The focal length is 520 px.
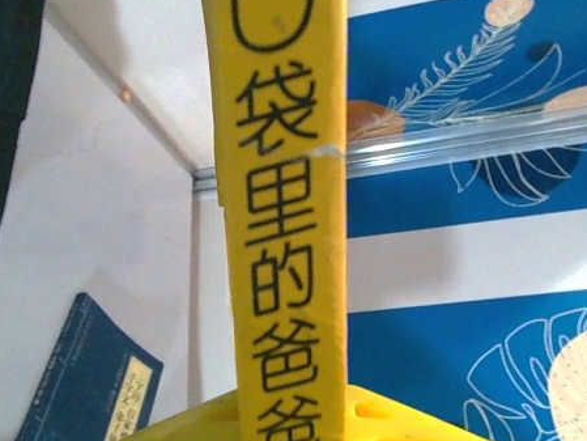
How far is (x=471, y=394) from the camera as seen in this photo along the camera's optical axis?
656 millimetres

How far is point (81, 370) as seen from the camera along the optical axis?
43.4cm

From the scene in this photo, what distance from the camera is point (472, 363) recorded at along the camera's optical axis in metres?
0.669

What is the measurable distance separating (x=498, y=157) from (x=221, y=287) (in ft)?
1.490

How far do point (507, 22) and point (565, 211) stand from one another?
286mm

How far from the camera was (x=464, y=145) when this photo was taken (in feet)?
2.483

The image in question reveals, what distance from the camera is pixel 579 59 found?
627 millimetres

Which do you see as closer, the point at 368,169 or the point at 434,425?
the point at 434,425

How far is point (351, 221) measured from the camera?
774 millimetres

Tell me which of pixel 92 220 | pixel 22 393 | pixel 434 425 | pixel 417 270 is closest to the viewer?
pixel 434 425

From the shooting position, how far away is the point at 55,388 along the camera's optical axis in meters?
0.403

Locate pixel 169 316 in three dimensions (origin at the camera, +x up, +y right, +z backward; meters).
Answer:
(-0.117, -0.153, -0.632)

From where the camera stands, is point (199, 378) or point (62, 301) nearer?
point (62, 301)

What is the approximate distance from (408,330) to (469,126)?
0.307 meters

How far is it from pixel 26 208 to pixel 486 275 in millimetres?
569

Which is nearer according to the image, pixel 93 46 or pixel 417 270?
pixel 93 46

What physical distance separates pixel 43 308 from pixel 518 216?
1.995ft

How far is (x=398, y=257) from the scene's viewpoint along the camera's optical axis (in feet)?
2.428

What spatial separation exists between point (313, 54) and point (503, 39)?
0.624 metres

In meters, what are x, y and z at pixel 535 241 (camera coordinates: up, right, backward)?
(-0.029, 0.332, -0.704)

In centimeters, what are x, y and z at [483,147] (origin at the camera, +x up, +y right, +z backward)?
(10.8, 27.9, -75.6)

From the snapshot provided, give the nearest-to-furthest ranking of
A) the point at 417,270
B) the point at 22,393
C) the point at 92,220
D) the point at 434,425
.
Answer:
the point at 434,425 < the point at 22,393 < the point at 92,220 < the point at 417,270

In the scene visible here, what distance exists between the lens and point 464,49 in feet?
1.974
